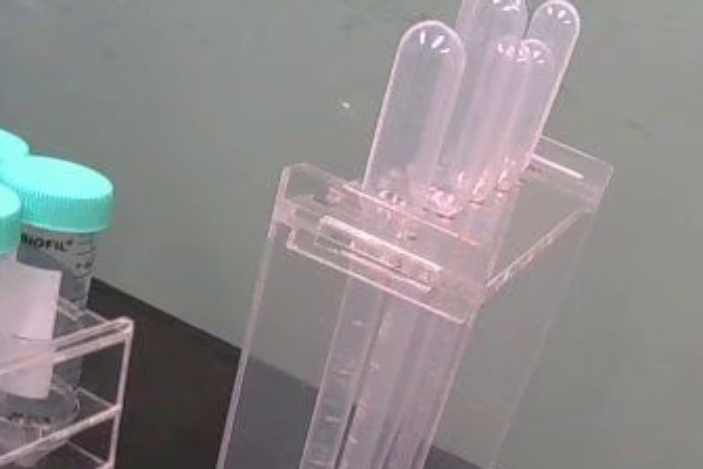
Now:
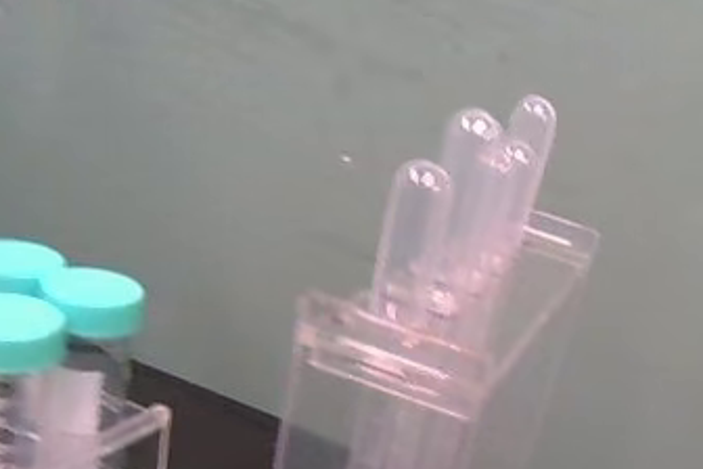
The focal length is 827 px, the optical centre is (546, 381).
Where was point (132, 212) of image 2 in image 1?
[119, 142]
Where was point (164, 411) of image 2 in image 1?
[127, 324]
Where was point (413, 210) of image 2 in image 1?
[419, 79]
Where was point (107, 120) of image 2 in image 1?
[99, 43]
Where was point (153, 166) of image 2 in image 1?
[144, 96]
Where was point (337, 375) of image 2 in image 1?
[317, 263]
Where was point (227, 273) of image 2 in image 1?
[212, 214]
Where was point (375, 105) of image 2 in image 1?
[380, 50]
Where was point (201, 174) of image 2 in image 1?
[194, 108]
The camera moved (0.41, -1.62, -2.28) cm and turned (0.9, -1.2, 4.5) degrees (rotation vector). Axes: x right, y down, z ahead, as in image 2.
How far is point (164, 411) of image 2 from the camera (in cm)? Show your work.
Same point in image 1: (127, 324)
Lens distortion: small
With the camera's turn undone = (127, 324) rotated by (-0.9, 1.2, -4.5) degrees = (146, 370)
Disparity in y = 370 - 411 = -41 px
Pixels from centre = 370 - 381 = -11 px
Depth = (focal length * move down - pixels from centre * move ahead) / disparity = (827 * (-1.62) - (-11) * (-2.28)) / (-41) = (-1339.74 - 25.08) / (-41) = -1364.82 / (-41) = 33.3 cm
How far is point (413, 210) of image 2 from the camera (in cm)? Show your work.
Same point in image 1: (419, 79)
Lens distortion: small
With the camera's turn undone = (419, 79) rotated by (-0.9, 1.2, -4.5) degrees = (415, 105)
Disparity in y = 105 - 210 = -105 px
Pixels from centre = 105 - 381 = -276 px
Depth = (focal length * move down - pixels from centre * move ahead) / disparity = (827 * (-1.62) - (-276) * (-2.28)) / (-105) = (-1339.74 - 629.28) / (-105) = -1969.02 / (-105) = 18.8 cm
